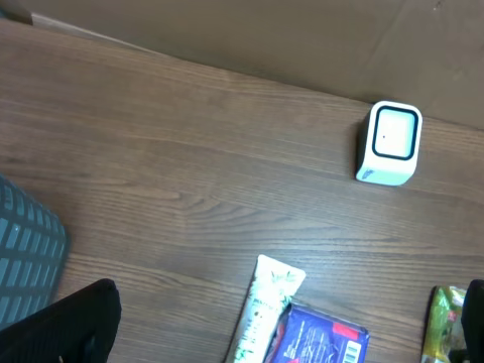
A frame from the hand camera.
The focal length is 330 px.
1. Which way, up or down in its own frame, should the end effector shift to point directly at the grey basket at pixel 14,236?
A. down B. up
A
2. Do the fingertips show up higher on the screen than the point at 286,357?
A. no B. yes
B
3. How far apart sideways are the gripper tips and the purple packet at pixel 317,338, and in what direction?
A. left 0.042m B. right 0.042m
B
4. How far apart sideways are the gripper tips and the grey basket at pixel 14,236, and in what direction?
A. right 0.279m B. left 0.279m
B
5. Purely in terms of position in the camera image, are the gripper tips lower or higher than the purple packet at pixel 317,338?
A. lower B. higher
B
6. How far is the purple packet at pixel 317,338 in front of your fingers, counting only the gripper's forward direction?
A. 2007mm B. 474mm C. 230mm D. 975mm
C
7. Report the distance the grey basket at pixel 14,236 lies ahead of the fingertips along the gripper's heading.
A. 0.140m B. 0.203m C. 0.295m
B
